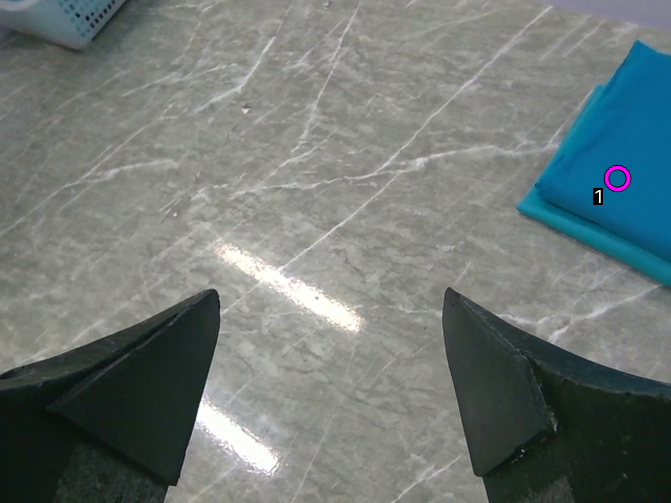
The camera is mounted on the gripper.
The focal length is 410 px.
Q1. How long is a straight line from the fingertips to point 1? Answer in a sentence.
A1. Point 1 sits 328 mm from the gripper's fingertips.

